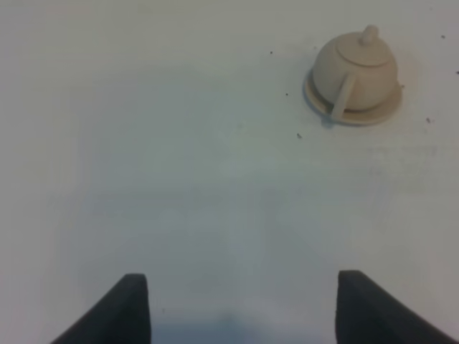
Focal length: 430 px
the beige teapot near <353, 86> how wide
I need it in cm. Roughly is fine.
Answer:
10
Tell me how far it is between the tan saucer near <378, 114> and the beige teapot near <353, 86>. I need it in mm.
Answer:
45
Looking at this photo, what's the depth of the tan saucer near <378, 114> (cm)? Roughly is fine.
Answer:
47
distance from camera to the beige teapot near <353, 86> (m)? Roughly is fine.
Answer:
0.45
